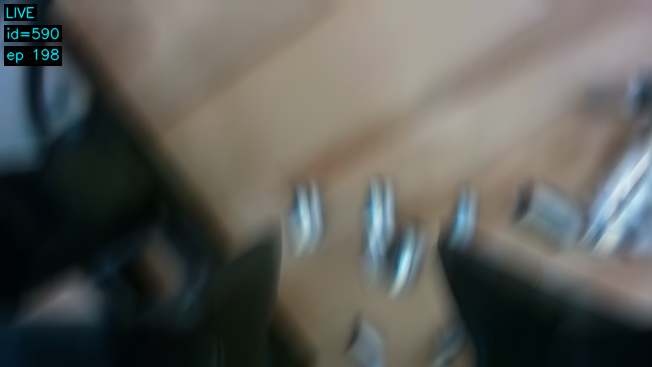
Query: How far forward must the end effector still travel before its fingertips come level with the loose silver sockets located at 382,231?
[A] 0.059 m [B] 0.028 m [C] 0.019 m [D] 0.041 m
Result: A
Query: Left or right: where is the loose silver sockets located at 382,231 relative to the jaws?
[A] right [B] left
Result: A
